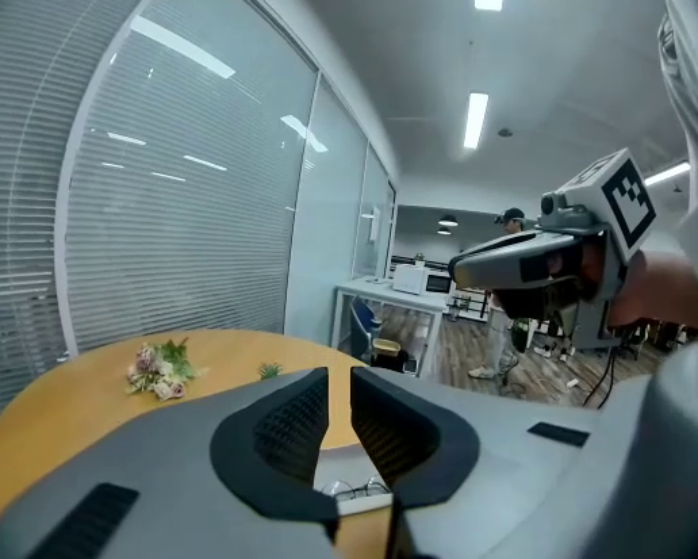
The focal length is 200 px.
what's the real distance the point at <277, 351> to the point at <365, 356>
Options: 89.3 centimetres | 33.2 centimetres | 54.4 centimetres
54.4 centimetres
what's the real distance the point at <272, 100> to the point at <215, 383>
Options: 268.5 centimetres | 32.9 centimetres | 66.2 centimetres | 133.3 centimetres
133.3 centimetres
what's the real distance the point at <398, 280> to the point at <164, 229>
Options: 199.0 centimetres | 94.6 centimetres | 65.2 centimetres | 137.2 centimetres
199.0 centimetres
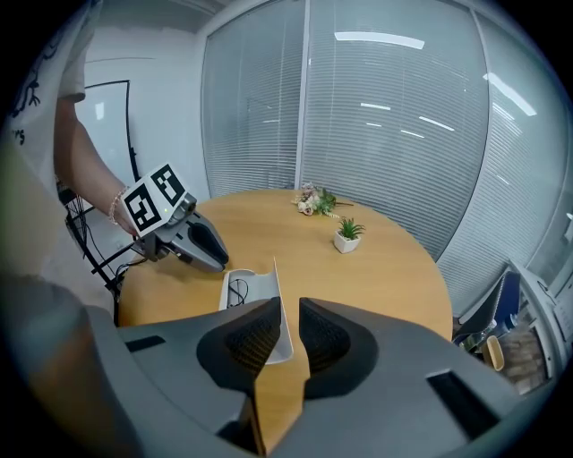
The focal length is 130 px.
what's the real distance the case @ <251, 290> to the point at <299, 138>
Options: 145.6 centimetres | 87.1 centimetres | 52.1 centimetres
87.1 centimetres
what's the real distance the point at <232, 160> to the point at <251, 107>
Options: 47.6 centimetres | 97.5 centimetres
47.6 centimetres
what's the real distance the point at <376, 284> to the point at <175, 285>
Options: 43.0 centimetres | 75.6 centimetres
43.0 centimetres
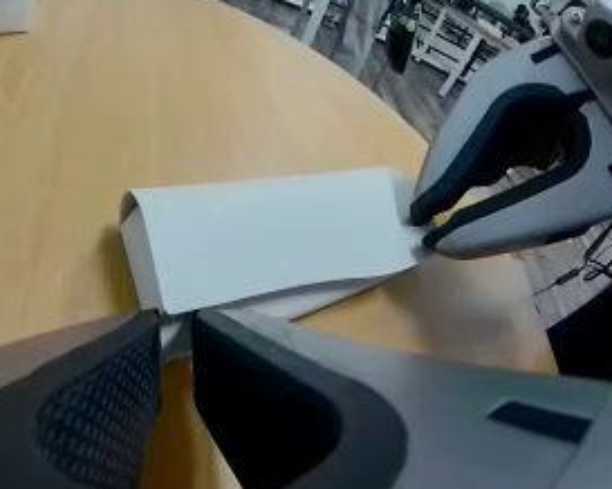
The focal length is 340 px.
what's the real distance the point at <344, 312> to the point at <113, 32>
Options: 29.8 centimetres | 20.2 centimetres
29.8 centimetres
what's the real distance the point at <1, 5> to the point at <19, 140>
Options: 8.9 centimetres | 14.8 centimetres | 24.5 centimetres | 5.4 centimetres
14.8 centimetres
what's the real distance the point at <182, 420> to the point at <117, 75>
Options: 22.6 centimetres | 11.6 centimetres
22.6 centimetres
